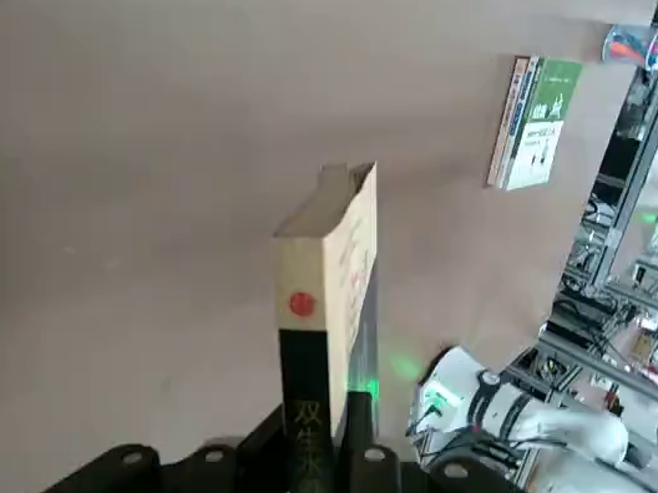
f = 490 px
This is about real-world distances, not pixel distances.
straight-line distance the spot at pixel (9, 56) to the spot at pixel (339, 121) - 342 mm.
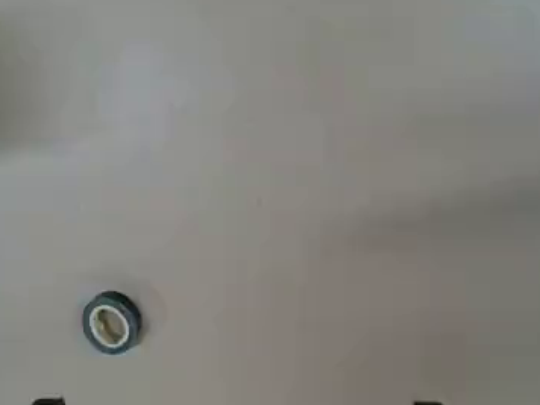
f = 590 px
straight-line distance the spot at pixel (505, 200) to the spot at pixel (463, 184) - 41 mm.
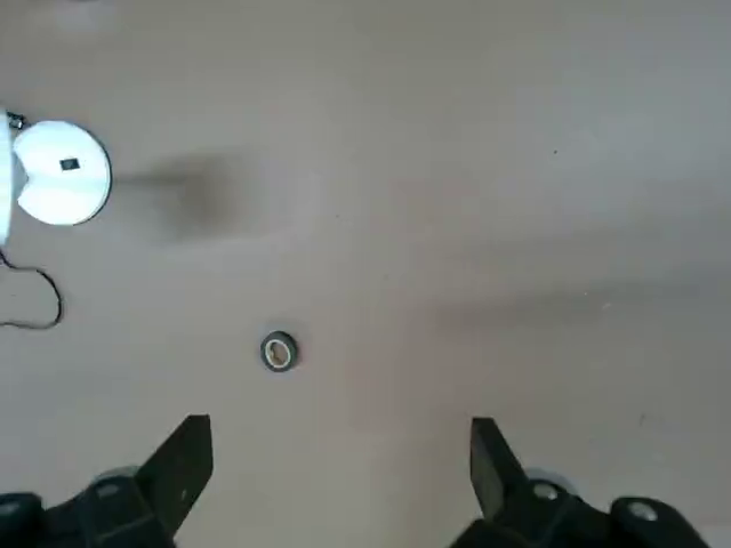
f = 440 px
straight-line distance the spot at pixel (241, 309) to the spot at pixel (610, 303) - 512 mm.
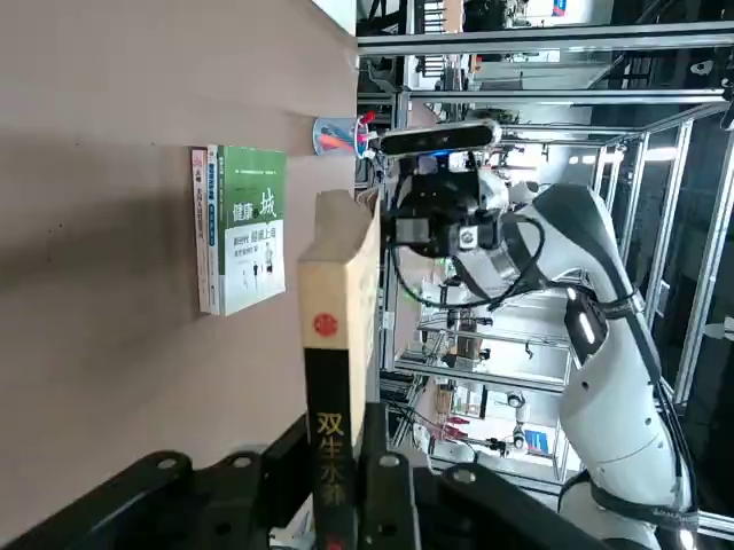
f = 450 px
straight-line distance the spot at pixel (348, 22) to the spot at pixel (79, 418) - 1017 mm.
